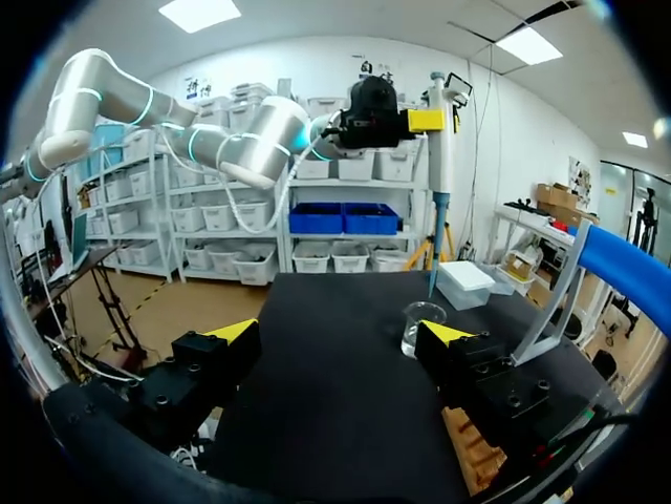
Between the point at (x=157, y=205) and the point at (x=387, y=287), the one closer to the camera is the point at (x=387, y=287).
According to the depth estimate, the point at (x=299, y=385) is twenty-eight centimetres from the camera.
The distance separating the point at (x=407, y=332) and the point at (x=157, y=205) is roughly two hundred eighty-eight centimetres.
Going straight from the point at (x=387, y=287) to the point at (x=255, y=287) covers one hundred sixty-six centimetres.
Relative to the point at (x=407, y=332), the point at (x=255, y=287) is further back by one hundred sixty centimetres.
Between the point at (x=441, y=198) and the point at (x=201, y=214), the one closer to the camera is the point at (x=441, y=198).
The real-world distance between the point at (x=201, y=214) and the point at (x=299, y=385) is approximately two hundred one centimetres.
